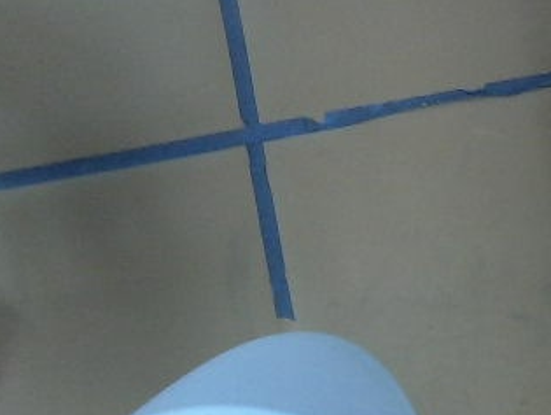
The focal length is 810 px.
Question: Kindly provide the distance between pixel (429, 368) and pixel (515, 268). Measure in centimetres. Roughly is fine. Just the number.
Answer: 7

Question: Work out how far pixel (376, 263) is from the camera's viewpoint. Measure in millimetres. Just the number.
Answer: 446

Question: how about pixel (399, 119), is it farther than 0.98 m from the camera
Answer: no

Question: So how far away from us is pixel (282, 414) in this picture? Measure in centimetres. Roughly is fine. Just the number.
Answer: 14

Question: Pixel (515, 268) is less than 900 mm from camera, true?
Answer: yes

